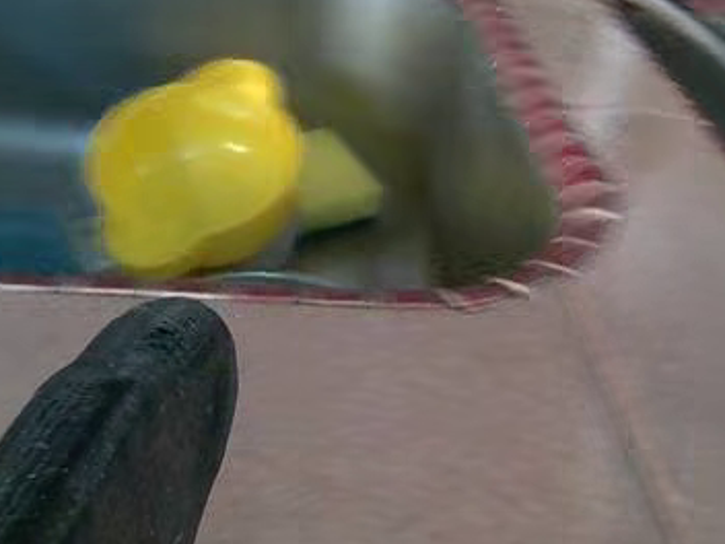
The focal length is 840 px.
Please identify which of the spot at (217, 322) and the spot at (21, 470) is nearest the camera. the spot at (21, 470)
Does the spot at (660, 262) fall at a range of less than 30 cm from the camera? yes
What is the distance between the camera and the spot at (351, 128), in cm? about 52.9 cm
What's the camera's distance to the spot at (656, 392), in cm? about 21.1 cm
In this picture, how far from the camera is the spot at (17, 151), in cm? about 51.1 cm
